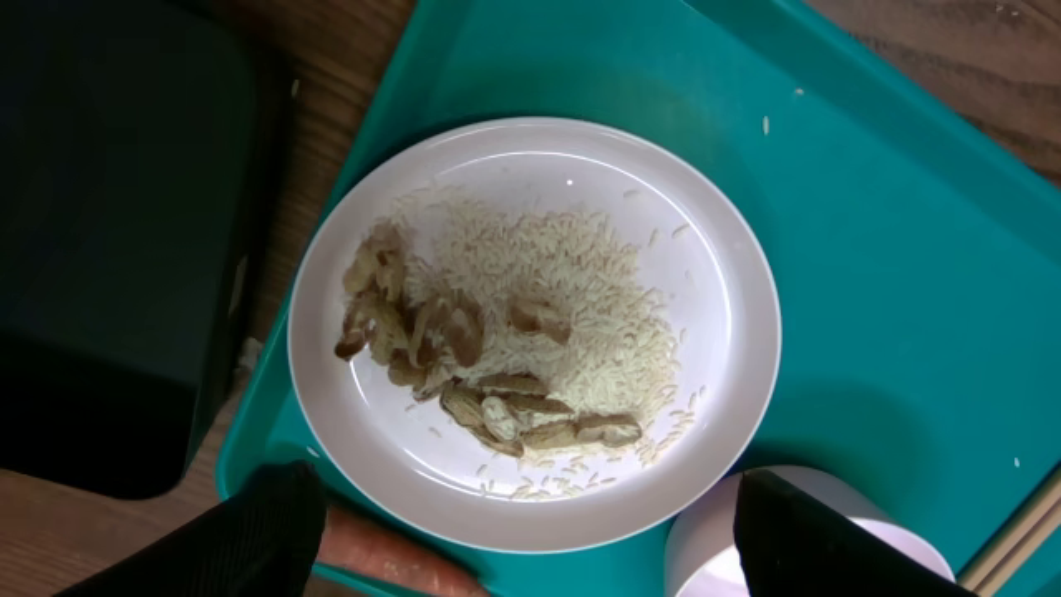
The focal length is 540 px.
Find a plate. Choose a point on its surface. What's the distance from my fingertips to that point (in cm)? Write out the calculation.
Where the fingertips would meet: pixel (526, 491), depth ≈ 9.5 cm
Plate: pixel (532, 165), depth ≈ 19.1 cm
Forward = object depth − fingertip depth = 19.1 − 9.5 = 9.6 cm
Right of the fingertips ≈ 0.1 cm
Down from the fingertips ≈ -8.2 cm
Distance = √(forward² + right² + down²) = √(9.6² + 0.1² + (-8.2)²) = 12.6 cm
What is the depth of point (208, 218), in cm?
20.5
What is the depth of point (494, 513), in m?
0.247
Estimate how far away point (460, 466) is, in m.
0.243
